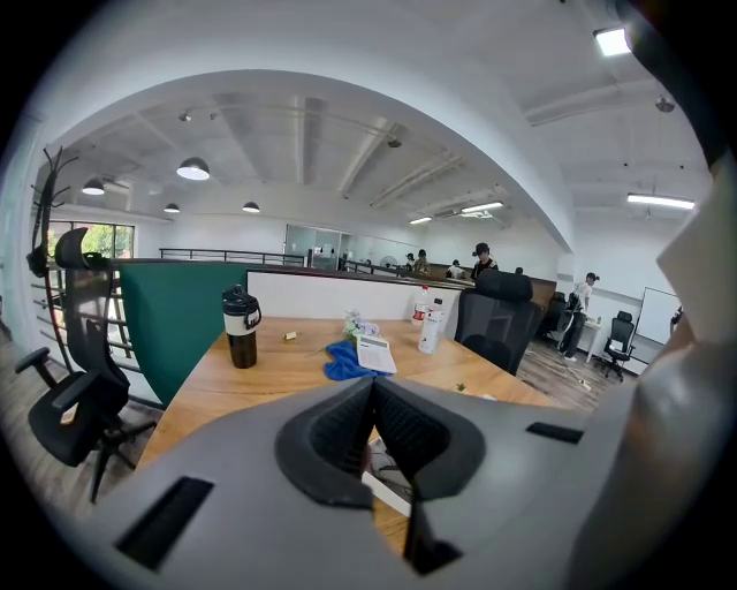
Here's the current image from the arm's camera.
measured depth of the spot at pixel (374, 219) (centimetres):
592.4
the spot at pixel (352, 241) camera depth (centimetres):
588.8
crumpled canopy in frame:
no
